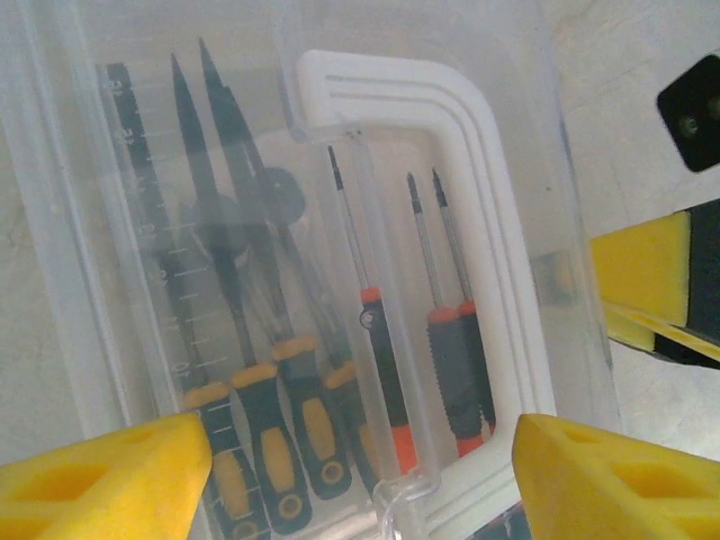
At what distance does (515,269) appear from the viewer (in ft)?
0.421

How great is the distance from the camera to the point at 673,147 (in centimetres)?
30.4

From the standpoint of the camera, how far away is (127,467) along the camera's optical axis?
0.223ft

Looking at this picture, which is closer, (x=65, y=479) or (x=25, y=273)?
(x=65, y=479)

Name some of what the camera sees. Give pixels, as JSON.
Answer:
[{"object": "clear box", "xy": [512, 293]}]

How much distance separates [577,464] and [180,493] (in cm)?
7.0

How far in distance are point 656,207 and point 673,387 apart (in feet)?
0.410

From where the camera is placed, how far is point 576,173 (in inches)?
10.96

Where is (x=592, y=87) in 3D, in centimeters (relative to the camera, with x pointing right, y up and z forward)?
(15.4, 11.9, 28.3)

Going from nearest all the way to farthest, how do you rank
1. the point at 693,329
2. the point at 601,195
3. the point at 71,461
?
the point at 71,461 → the point at 693,329 → the point at 601,195

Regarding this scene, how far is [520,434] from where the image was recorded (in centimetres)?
9.0

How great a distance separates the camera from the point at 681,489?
0.215 feet

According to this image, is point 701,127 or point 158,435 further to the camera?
point 701,127

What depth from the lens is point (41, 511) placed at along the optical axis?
5.8 centimetres

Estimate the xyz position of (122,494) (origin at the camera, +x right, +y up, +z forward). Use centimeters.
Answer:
(-3.3, -3.2, 6.3)

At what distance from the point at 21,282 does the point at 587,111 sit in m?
0.327

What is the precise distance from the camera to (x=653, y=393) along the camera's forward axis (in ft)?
0.974
